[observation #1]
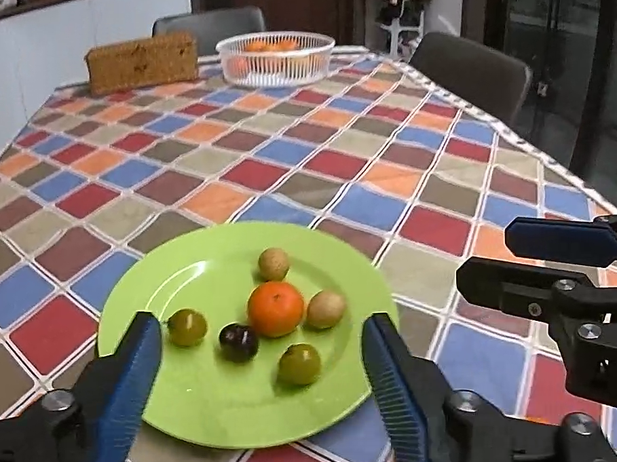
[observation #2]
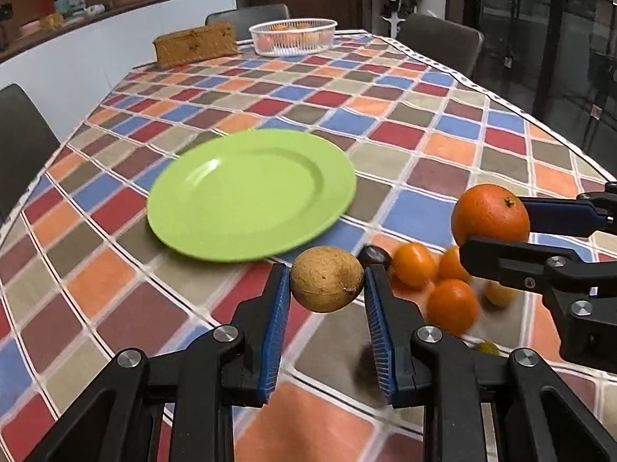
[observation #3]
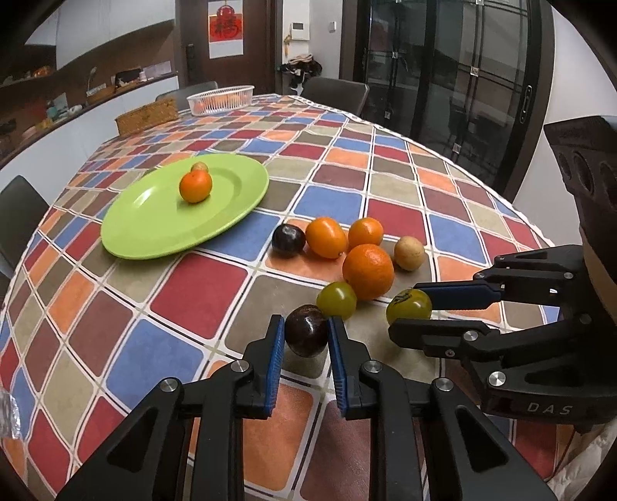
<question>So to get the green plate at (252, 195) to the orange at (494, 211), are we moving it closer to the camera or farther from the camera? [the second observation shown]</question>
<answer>closer</answer>
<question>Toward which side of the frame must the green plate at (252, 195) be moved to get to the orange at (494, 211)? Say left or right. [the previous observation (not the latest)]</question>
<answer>right</answer>
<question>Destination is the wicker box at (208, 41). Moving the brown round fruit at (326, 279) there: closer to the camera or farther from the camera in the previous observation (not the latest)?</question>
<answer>farther</answer>
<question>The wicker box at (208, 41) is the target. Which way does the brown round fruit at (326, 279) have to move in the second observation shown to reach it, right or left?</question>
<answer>left</answer>
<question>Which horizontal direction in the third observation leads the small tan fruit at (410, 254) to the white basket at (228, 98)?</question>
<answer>left</answer>
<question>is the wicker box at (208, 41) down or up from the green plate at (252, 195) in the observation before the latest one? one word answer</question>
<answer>up</answer>
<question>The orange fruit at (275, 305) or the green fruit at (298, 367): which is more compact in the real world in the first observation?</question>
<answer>the green fruit</answer>
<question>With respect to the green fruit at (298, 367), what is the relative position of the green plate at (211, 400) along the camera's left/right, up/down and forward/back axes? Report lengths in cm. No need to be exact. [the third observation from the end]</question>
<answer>5 cm to the left, then 2 cm down, then 0 cm back</answer>
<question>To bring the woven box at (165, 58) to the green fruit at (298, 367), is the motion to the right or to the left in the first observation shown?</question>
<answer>right</answer>
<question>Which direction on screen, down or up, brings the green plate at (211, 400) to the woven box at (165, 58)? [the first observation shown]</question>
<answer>up</answer>
